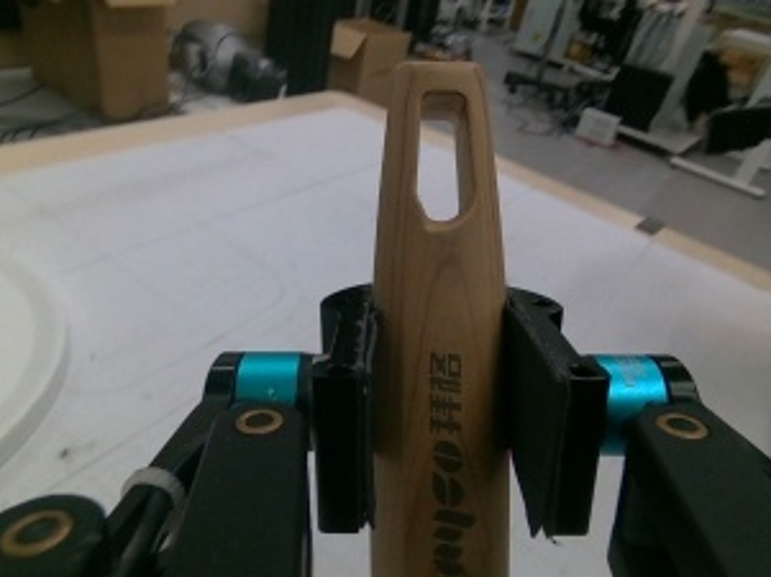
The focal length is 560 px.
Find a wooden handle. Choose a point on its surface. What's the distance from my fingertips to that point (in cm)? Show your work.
Where the fingertips would meet: pixel (429, 344), depth ≈ 11.4 cm
Wooden handle: pixel (439, 539), depth ≈ 8.2 cm
Forward = object depth - fingertip depth = 8.2 - 11.4 = -3.2 cm
Right of the fingertips ≈ -0.1 cm
Down from the fingertips ≈ 2.7 cm
Total distance = √(forward² + right² + down²) = √((-3.2)² + (-0.1)² + 2.7²) = 4.2 cm
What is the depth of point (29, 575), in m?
0.048
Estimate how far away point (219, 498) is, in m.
0.056
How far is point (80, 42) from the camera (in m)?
1.988
